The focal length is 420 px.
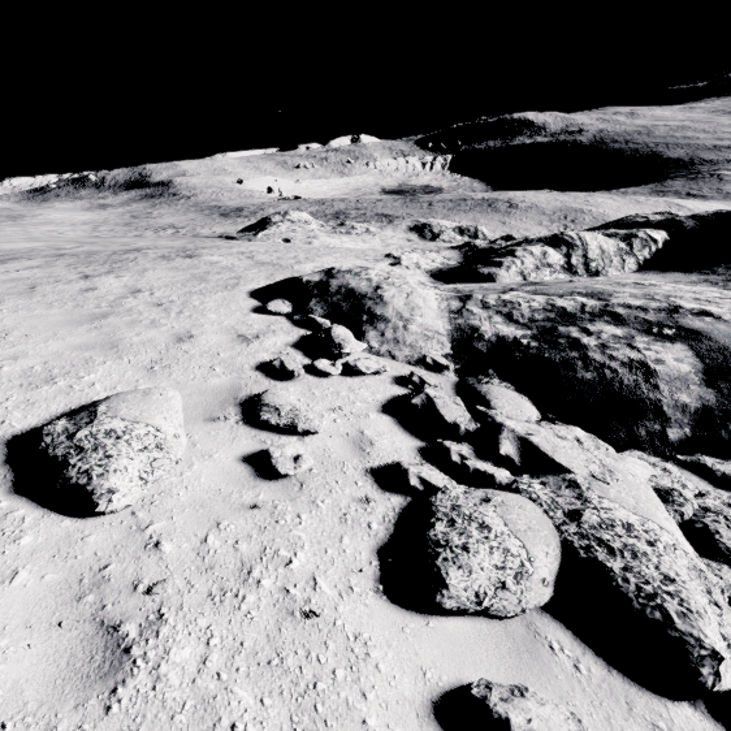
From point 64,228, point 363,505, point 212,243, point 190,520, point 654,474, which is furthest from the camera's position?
point 64,228

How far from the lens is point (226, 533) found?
3.62m

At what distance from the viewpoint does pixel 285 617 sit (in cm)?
304

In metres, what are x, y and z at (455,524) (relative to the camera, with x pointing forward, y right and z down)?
(3.96, 0.85, 1.53)

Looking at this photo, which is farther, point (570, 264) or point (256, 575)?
point (570, 264)

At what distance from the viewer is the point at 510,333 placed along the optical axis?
9.10 meters

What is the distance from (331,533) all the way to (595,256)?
20.8 meters

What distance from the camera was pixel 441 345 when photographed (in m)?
8.96

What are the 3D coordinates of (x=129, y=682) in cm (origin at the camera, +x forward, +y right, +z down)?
(244, -147, 197)

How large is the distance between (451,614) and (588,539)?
167 centimetres

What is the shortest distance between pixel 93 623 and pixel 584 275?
71.2ft

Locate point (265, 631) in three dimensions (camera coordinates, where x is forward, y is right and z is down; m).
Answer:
(2.91, -0.73, 1.93)

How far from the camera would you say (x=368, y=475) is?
481 centimetres

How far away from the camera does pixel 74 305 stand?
8.44 metres

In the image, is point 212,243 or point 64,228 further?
point 64,228

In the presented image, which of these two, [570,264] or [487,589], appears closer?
[487,589]

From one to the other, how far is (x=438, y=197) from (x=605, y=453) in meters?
65.2

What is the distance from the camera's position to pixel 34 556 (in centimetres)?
306

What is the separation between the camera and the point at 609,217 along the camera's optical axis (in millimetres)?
45292

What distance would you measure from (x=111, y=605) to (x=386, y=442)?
348cm

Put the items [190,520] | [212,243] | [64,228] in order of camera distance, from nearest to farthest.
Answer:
[190,520] < [212,243] < [64,228]

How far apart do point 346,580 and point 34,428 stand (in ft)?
12.6

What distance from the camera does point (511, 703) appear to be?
2657 mm
